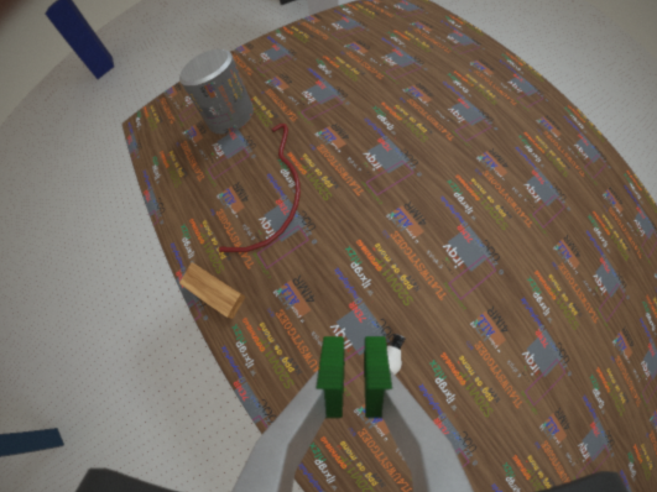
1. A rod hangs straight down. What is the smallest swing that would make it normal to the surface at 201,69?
0 deg
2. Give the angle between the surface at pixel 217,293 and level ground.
0 deg
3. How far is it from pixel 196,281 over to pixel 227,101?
23.3 centimeters
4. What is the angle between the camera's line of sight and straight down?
21 deg
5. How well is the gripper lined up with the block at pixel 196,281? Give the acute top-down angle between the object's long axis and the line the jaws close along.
29 deg
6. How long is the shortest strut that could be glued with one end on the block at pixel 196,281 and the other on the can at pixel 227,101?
19.8 centimeters
